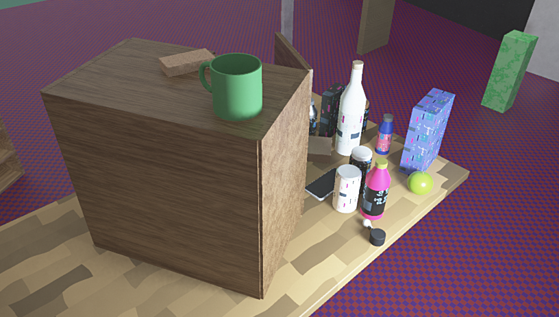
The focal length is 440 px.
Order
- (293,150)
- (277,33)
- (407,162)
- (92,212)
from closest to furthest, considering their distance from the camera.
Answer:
(293,150) → (92,212) → (277,33) → (407,162)

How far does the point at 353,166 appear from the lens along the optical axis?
1.15 m

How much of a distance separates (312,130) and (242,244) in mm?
653

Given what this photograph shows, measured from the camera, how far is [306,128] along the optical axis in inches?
39.42

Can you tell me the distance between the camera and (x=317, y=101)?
165.8 cm

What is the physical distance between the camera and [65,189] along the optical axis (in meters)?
2.25

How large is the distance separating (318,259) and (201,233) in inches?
12.27

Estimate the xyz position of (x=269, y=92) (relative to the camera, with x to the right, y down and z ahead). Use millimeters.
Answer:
(-19, -124, 829)

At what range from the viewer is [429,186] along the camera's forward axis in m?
1.21

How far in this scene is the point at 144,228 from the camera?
0.96m

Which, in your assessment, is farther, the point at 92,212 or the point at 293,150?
the point at 92,212

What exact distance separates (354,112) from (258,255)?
1.947 feet

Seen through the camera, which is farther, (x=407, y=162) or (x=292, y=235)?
(x=407, y=162)

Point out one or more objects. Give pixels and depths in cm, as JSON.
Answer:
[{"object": "cylinder", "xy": [377, 237], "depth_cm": 107.7}, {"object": "can", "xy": [346, 188], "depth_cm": 112.3}, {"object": "mug", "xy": [234, 89], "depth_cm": 71.2}, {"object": "bottle", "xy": [375, 191], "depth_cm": 110.1}]

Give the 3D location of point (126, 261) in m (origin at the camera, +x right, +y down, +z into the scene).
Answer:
(-0.364, 0.245, 1.039)

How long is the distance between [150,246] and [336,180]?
0.49 meters

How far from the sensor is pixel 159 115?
0.76m

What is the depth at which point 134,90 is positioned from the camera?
2.719 feet
